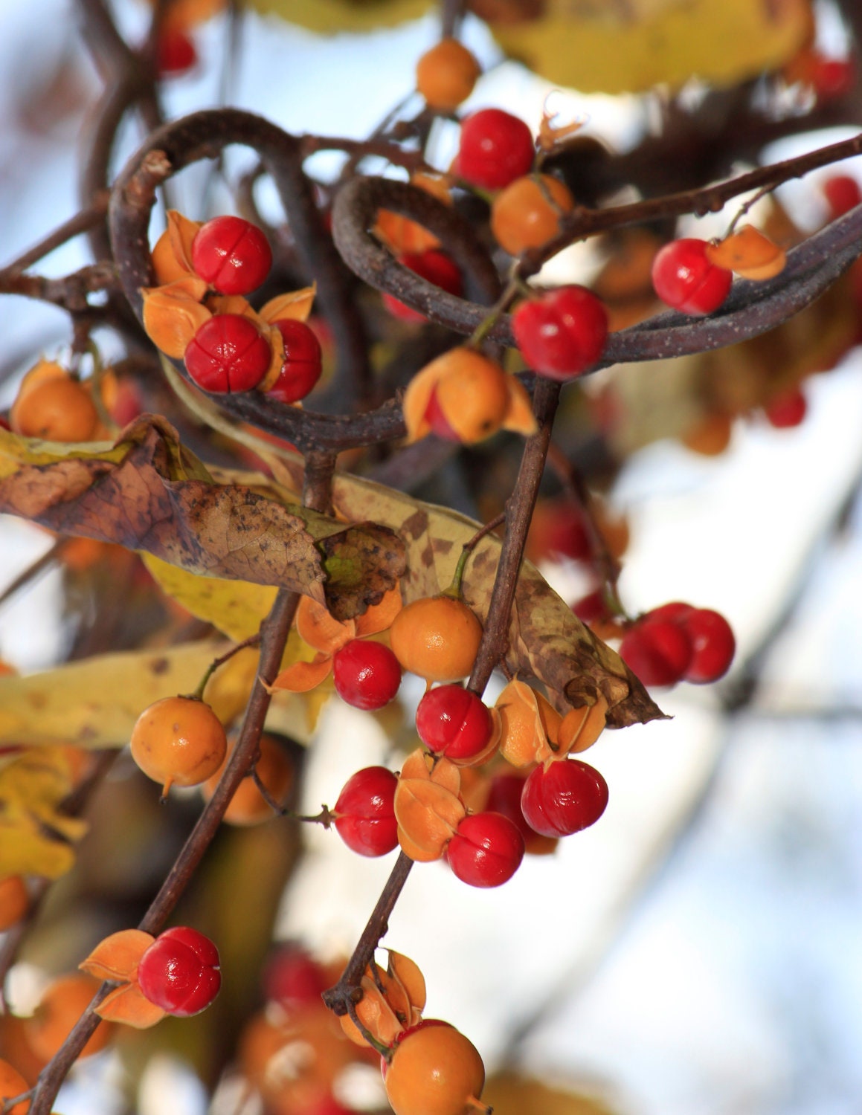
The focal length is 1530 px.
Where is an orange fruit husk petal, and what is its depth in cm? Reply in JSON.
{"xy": [525, 725], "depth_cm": 11.9}
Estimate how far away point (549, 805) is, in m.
0.117
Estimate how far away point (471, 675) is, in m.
0.119
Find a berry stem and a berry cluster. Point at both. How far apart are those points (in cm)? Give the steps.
Berry stem: pixel (515, 537), depth ≈ 11.3 cm
Berry cluster: pixel (225, 316), depth ≈ 12.3 cm
Gap across the image ≈ 2.9 cm
Depth gap = 12.3 - 11.3 = 1.0 cm
Distance = √(gap across the image² + depth gap²) = √(2.9² + 1.0²) = 3.1 cm
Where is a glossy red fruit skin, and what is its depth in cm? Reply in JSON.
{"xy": [180, 971], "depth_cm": 12.2}
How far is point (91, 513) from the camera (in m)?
0.122
